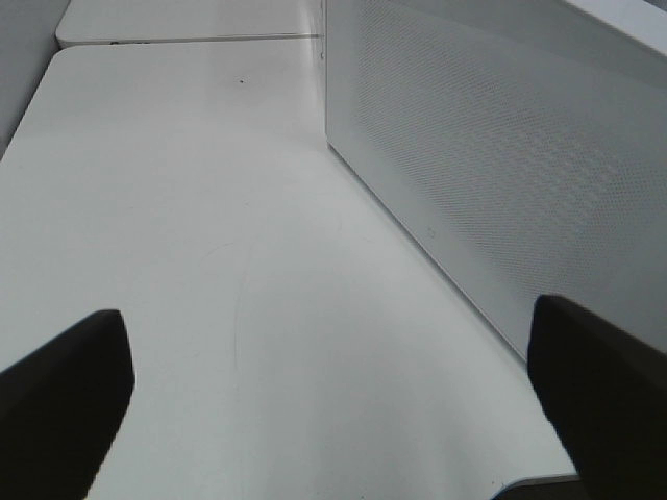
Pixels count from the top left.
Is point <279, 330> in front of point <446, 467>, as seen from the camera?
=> no
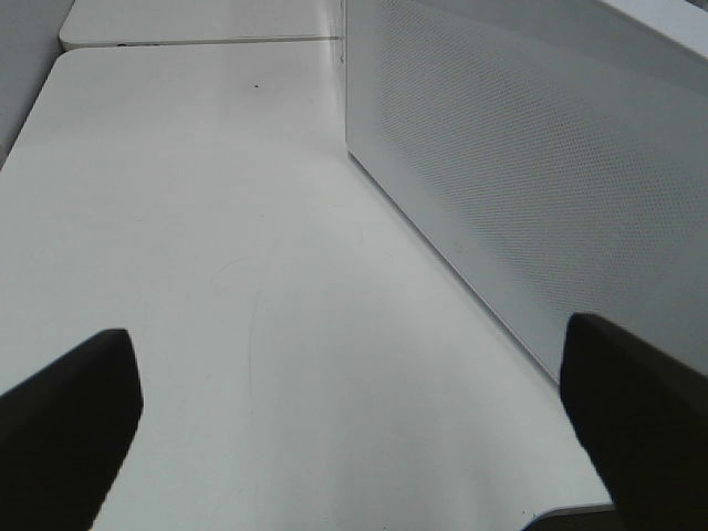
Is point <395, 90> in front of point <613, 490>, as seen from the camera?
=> no
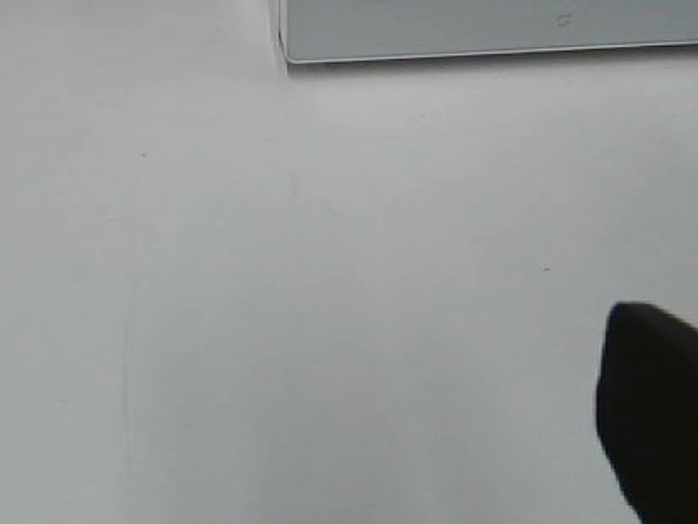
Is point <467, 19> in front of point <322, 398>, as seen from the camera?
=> no
